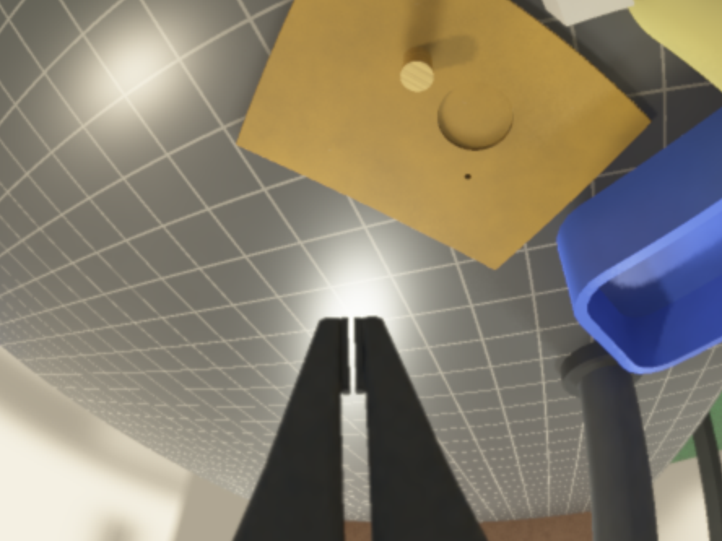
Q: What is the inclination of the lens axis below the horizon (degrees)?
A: 42
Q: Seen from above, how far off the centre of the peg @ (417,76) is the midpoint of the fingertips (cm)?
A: 2.1
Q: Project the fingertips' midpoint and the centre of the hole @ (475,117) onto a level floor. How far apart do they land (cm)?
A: 4.7
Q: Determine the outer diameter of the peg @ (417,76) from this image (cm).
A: 1.5
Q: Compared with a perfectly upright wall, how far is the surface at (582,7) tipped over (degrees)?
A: 90
